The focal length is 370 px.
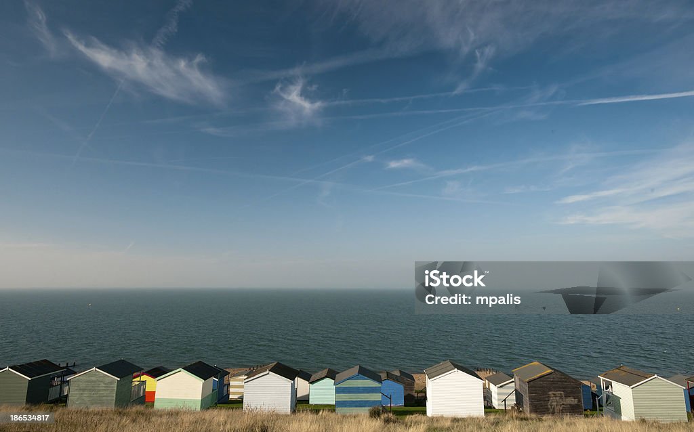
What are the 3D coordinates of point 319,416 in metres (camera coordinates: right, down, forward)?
(-1.84, 13.44, 24.80)

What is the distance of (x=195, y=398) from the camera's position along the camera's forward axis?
3125cm

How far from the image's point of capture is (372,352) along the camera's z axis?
7262 cm

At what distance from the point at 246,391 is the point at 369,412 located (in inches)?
407

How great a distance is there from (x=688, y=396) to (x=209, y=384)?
42341 mm

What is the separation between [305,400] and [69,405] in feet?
67.2

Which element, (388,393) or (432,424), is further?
(388,393)

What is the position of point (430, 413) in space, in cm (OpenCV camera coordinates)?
(709, 1673, 3139)

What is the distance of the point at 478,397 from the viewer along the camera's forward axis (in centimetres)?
3125

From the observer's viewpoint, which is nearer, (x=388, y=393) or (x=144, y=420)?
(x=144, y=420)

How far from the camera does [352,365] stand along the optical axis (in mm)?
61844

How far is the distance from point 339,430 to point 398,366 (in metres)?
49.8

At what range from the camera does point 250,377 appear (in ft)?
102

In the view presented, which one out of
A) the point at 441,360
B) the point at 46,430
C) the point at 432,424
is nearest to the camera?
the point at 46,430

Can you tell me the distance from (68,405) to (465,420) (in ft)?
102

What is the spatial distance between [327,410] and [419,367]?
1356 inches

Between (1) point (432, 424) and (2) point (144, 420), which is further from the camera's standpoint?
(1) point (432, 424)

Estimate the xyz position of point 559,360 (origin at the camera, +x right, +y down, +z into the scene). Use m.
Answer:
(38.47, 26.20, 67.12)

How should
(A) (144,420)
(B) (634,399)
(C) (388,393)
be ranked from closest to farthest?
(A) (144,420) < (B) (634,399) < (C) (388,393)

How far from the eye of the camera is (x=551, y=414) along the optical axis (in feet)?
98.3

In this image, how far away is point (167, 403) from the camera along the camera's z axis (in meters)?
31.0

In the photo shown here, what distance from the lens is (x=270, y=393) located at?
30.9m

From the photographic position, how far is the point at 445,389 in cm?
3148
